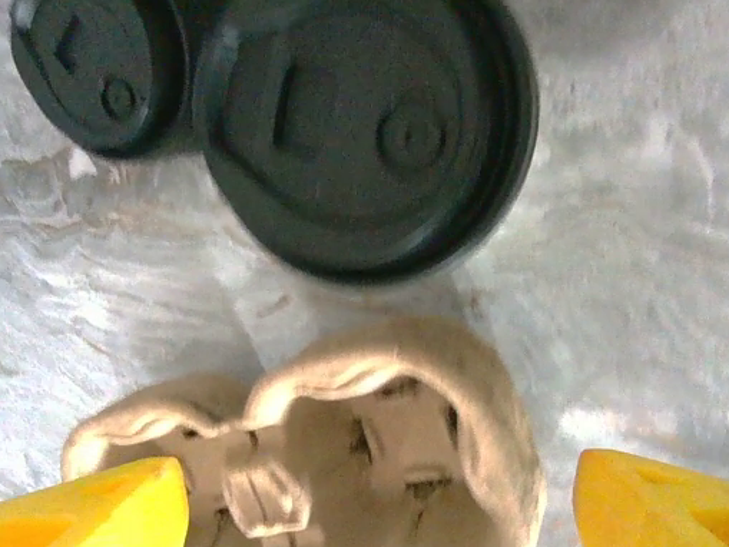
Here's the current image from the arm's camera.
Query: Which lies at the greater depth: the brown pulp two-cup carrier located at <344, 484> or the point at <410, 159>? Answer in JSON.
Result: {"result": "brown pulp two-cup carrier located at <344, 484>"}
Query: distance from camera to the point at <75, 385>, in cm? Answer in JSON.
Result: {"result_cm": 36.7}
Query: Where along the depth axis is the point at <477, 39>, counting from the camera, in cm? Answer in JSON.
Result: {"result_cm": 11.6}
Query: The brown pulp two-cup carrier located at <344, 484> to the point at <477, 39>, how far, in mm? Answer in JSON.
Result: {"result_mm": 190}
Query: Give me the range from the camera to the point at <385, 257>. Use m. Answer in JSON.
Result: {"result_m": 0.133}
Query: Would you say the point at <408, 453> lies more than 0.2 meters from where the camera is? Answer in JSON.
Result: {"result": true}
